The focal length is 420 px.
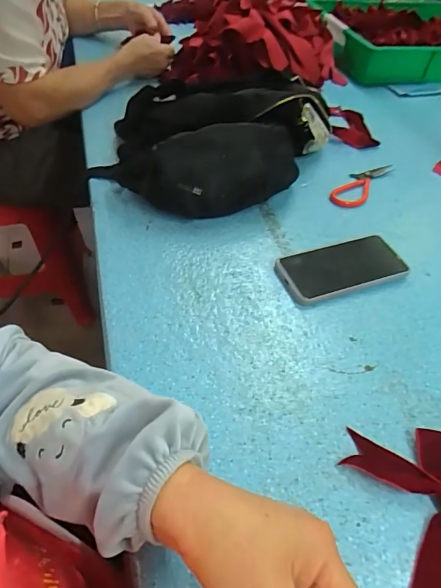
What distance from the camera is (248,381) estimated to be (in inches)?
16.97

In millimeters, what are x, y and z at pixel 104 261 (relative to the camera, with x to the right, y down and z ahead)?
(-144, -42, 522)

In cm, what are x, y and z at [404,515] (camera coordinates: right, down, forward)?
(15.6, 18.8, 36.0)

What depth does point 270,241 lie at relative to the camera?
22.56 inches

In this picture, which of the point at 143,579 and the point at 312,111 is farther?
the point at 312,111

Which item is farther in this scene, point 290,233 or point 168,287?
point 290,233

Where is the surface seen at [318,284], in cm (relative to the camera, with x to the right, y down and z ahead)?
(12.0, -1.2, 51.5)

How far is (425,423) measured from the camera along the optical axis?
418 mm

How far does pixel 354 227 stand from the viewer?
597 millimetres

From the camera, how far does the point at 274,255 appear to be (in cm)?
55.6

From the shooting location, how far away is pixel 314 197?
0.655 m

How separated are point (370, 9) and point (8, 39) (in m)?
0.882

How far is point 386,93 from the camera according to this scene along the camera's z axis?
0.931 meters

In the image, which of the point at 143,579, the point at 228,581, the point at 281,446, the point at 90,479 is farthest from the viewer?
the point at 281,446

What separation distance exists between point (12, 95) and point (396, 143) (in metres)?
0.675

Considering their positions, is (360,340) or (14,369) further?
(360,340)

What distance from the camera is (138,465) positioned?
244 mm

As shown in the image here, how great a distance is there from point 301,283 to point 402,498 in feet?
0.826

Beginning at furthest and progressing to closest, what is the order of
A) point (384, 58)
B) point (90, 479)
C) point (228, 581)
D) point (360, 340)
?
point (384, 58) → point (360, 340) → point (90, 479) → point (228, 581)

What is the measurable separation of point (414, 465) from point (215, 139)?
17.83 inches

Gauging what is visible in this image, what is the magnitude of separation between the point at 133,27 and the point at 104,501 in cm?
98.4

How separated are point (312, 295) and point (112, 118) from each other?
51.8cm

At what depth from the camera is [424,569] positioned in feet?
1.096
